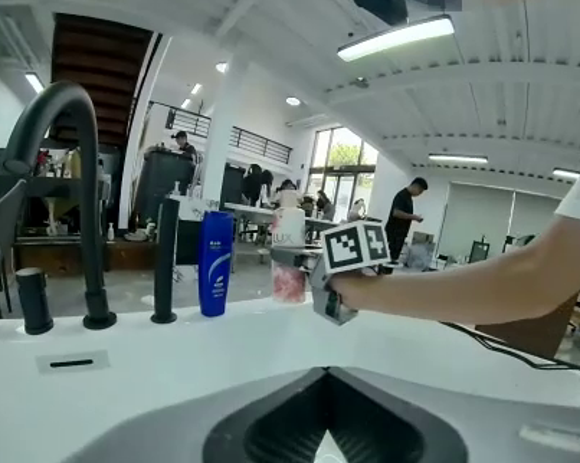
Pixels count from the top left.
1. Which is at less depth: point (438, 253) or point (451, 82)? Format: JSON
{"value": "point (451, 82)"}
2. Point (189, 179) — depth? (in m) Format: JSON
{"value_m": 2.56}
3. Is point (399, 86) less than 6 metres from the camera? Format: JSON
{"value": true}
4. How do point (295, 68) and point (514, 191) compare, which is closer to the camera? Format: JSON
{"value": "point (295, 68)"}
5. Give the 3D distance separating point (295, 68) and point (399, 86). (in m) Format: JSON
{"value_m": 1.44}
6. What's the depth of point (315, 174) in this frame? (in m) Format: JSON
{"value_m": 6.02}
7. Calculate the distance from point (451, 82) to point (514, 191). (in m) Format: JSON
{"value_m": 3.68}
